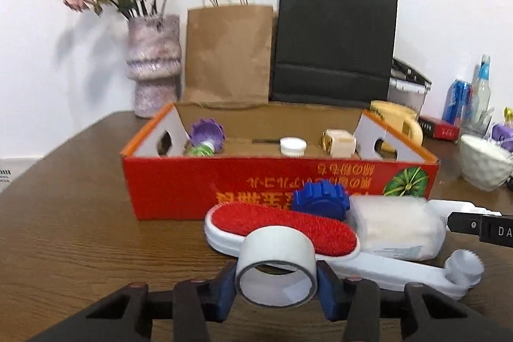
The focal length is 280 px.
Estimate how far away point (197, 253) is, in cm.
23.5
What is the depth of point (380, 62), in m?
0.53
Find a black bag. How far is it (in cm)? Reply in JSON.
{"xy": [334, 48], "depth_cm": 52.3}
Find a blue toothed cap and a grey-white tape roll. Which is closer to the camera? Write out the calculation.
Blue toothed cap: at (320, 199), depth ≈ 24.4 cm
Grey-white tape roll: at (275, 248), depth ≈ 13.4 cm
Comparison: 13.4 < 24.4
Answer: grey-white tape roll
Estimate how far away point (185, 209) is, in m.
0.26
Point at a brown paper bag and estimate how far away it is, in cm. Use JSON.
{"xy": [228, 56], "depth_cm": 56.5}
